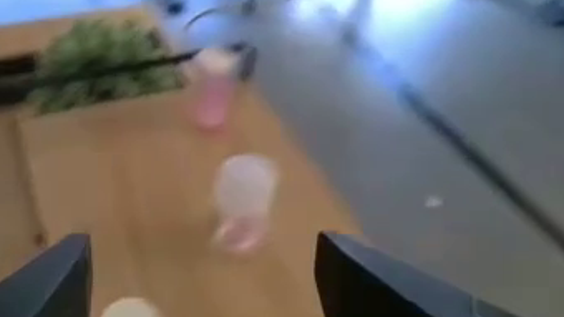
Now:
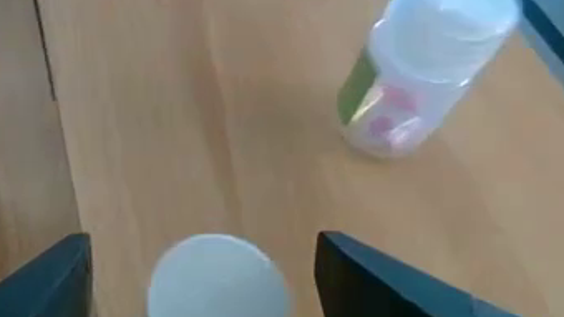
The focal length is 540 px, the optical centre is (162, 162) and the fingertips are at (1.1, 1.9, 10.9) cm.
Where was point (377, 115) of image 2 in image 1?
[227, 235]
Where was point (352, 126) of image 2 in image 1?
[217, 242]
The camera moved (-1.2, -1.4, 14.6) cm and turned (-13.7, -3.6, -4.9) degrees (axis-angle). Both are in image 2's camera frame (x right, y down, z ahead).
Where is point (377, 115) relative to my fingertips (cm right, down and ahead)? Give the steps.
Same point in image 1: (227, 235)
Lens distortion: small
With the camera's turn undone = (227, 235) rotated by (13.7, 3.6, 4.9) degrees = (260, 112)
Shift in x = 260 - 377 = -117 px
Pixels from centre = 260 - 162 = 98 px
Depth = (focal length * move right - pixels from centre * move ahead) / shift = (540 * (-1.2) - 98 * 14.6) / (-117) = (-648 - 1430.8) / (-117) = -2078.8 / (-117) = 17.8 cm
Right of the camera = (x - centre x) * depth / focal length = (377 - 162) * 17.8 / 540 = 7.1 cm
Down from the camera = (y - centre y) * depth / focal length = (115 - 162) * 17.8 / 540 = -1.5 cm
From the fingertips = (right, down, depth) - fingertips = (7.1, -1.5, 17.8) - (1.1, 1.9, 10.9) = (6.0, -3.4, 6.9) cm
Would closing now pinch that exact spot? no
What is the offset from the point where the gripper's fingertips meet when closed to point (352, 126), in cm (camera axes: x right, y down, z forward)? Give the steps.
Same point in image 1: (217, 242)
Lens distortion: small
With the camera's turn undone = (217, 242) rotated by (13.7, 3.6, 4.9) degrees = (250, 118)
Shift in x = 250 - 352 = -102 px
Pixels from centre = 250 - 162 = 88 px
Depth = (focal length * move right - pixels from centre * move ahead) / shift = (540 * (-1.2) - 88 * 14.6) / (-102) = (-648 - 1284.8) / (-102) = -1932.8 / (-102) = 18.9 cm
Right of the camera = (x - centre x) * depth / focal length = (352 - 162) * 18.9 / 540 = 6.6 cm
Down from the camera = (y - centre y) * depth / focal length = (126 - 162) * 18.9 / 540 = -1.3 cm
From the fingertips = (right, down, depth) - fingertips = (6.6, -1.3, 18.9) - (1.1, 1.9, 10.9) = (5.5, -3.2, 8.0) cm
Would closing now pinch that exact spot? no
